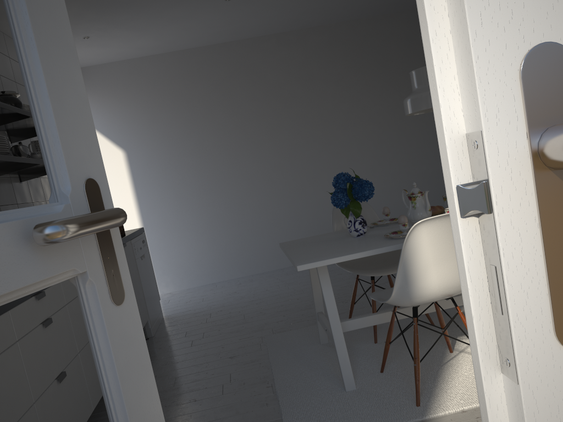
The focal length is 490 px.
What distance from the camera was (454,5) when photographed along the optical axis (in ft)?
1.09

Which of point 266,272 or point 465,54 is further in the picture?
point 266,272

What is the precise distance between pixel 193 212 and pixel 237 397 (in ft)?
10.5

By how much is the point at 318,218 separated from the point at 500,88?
17.3 ft

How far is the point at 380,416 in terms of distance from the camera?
6.71 ft

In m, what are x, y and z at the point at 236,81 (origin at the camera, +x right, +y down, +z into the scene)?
(-0.50, -1.63, 5.34)

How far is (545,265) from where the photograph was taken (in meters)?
0.34

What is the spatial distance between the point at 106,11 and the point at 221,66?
1.66 m

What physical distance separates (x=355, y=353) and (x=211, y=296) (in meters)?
2.40

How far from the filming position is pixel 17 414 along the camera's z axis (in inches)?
64.4

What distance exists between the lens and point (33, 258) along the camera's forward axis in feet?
2.17

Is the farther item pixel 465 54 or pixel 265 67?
pixel 265 67

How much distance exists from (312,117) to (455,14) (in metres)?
5.26

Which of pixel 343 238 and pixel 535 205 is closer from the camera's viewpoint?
pixel 535 205

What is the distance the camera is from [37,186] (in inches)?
153

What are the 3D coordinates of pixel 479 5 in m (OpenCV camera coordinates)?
(0.13, -0.15, 0.32)

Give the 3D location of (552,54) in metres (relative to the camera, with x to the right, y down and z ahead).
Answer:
(0.18, -0.12, 0.33)

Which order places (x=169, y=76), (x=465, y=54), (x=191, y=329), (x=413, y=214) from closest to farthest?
(x=465, y=54) → (x=413, y=214) → (x=191, y=329) → (x=169, y=76)

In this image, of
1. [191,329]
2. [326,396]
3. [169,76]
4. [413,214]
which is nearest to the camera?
[326,396]

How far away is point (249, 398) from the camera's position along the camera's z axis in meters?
2.46

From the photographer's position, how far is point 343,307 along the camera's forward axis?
3651 mm

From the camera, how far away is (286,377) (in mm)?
2604

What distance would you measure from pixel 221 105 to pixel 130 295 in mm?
4747
